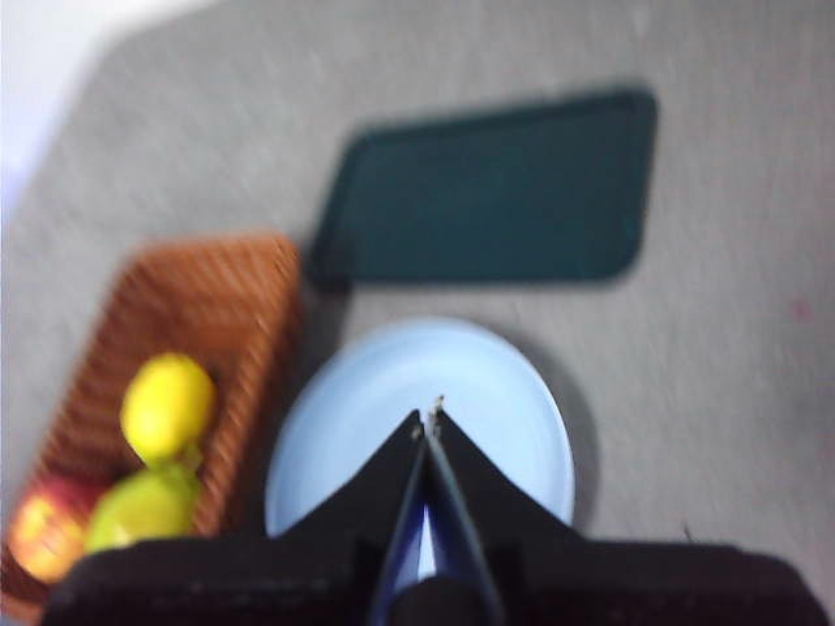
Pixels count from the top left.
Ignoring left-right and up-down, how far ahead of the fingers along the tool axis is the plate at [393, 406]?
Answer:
About 25 cm.
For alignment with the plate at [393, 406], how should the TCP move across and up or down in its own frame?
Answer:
2 cm to the left and 13 cm down.
